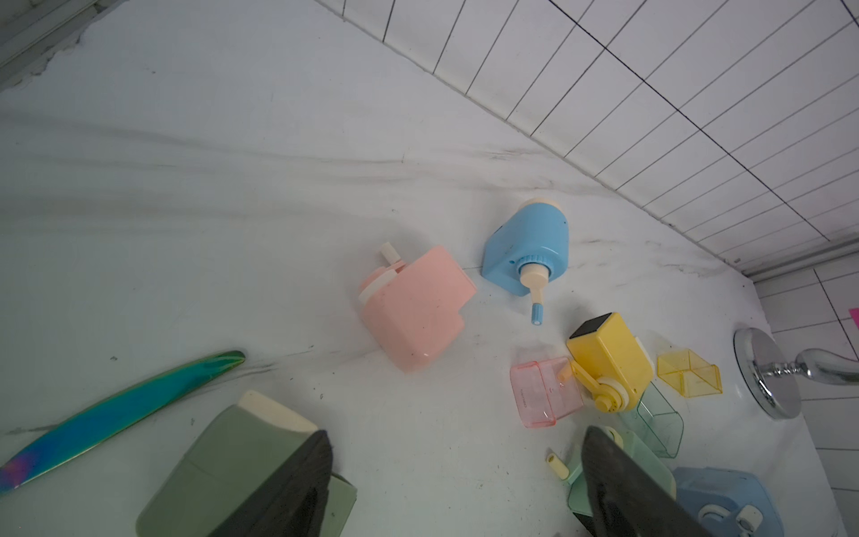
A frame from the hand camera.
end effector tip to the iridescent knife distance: 19.0 cm
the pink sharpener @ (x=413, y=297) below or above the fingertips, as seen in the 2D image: above
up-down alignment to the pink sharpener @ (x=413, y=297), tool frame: down by 2.8 cm
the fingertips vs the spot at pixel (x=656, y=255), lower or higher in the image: lower
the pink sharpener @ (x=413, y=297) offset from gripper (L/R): left by 2.3 cm
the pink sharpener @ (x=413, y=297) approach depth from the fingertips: 12.5 cm
